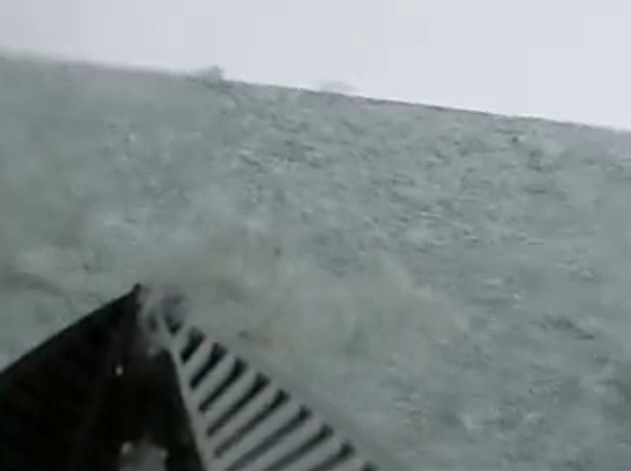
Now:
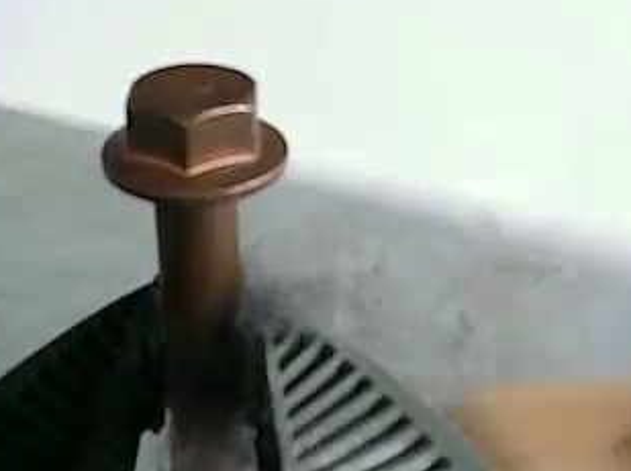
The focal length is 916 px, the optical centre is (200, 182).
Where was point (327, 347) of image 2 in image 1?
on the gripper
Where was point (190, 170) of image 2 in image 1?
moved
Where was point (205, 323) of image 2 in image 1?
moved
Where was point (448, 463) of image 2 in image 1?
on the gripper
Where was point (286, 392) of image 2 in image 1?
on the gripper
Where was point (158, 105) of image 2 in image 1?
moved
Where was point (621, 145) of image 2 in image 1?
out of view
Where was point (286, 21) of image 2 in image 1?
out of view
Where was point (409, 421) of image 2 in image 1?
on the gripper
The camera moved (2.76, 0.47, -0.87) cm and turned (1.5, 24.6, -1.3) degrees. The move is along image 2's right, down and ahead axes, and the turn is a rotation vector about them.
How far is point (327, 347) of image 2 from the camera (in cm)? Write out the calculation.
In image 1: it moves with the camera, so can't triangulate
Estimated depth ~ 11.4 cm
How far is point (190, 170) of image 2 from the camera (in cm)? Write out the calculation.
In image 1: it moved, so can't triangulate
Estimated depth ~ 10.4 cm
